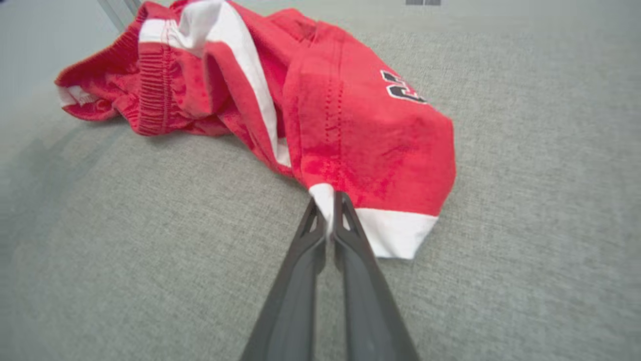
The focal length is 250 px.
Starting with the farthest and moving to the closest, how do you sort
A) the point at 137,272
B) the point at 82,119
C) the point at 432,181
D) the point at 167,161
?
the point at 82,119, the point at 167,161, the point at 137,272, the point at 432,181

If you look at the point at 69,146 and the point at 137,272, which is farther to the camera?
the point at 69,146

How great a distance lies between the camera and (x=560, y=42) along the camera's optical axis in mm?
180

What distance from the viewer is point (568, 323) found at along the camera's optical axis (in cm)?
8.4

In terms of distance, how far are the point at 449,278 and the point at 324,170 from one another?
6.8cm

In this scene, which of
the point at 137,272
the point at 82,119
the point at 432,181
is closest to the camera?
the point at 432,181

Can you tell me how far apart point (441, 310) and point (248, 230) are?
94 millimetres

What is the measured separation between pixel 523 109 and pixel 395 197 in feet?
0.356

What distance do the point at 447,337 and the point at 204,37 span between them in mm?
184

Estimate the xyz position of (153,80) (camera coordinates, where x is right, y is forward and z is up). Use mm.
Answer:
(-104, 149, 61)

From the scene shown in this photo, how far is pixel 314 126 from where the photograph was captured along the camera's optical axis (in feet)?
0.347

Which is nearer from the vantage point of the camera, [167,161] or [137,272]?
[137,272]

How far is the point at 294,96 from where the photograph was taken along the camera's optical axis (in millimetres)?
107

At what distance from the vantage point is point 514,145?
128 mm

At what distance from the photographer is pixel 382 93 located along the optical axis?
10.4cm

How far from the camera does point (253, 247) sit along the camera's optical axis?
0.403 feet

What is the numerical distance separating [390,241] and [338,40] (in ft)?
0.338

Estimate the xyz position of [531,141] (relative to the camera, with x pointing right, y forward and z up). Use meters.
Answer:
(0.112, 0.128, 0.021)

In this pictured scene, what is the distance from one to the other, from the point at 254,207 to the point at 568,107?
19.1 centimetres

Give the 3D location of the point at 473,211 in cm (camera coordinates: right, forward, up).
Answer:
(7.0, 11.2, -1.5)

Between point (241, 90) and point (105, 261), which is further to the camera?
point (105, 261)

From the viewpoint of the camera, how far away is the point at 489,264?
0.099 meters

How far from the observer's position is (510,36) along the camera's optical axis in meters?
0.194
